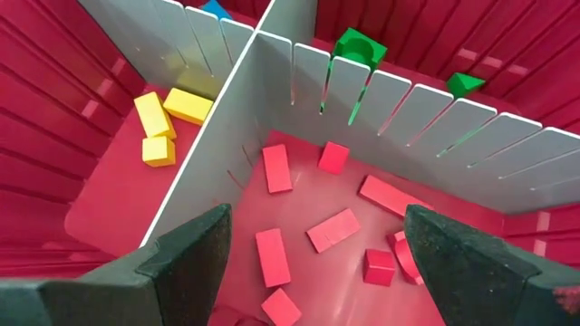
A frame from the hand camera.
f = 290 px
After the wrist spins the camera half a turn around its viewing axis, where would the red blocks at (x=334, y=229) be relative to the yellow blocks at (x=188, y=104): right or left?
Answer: left
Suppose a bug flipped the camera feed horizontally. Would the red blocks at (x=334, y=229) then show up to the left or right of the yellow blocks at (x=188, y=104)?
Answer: left
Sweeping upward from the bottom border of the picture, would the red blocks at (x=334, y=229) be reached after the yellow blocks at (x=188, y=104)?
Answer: no
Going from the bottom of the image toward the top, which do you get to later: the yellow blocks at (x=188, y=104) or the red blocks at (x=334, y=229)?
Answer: the yellow blocks
